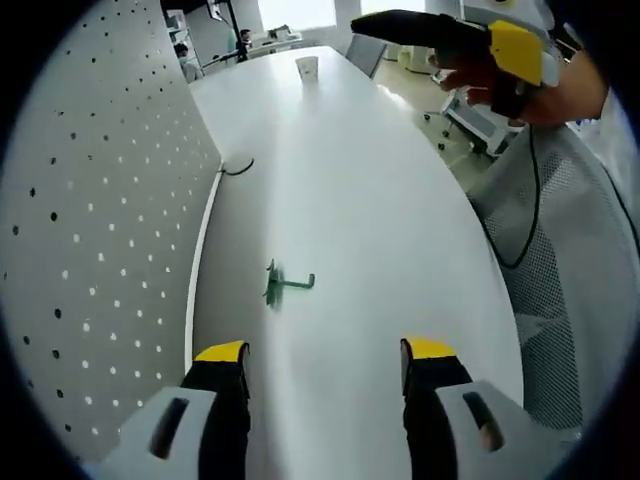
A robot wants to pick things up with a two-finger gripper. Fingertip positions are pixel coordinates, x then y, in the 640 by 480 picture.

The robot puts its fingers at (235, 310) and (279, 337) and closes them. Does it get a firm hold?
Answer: No

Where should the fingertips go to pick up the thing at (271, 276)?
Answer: [[258, 293], [300, 275]]

